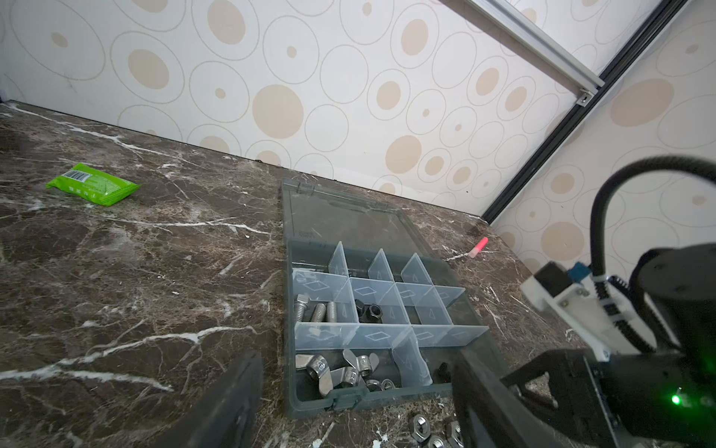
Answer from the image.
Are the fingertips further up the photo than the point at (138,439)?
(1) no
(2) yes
2
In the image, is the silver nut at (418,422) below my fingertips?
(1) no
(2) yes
2
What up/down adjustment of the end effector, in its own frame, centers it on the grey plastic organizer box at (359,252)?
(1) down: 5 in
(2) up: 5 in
1
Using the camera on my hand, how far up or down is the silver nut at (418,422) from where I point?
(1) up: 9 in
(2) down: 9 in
2
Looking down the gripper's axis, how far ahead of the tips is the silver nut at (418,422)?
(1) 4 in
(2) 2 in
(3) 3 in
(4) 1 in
1
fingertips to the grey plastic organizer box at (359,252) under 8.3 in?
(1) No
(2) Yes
1
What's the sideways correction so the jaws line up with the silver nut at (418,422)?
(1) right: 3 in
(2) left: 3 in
1
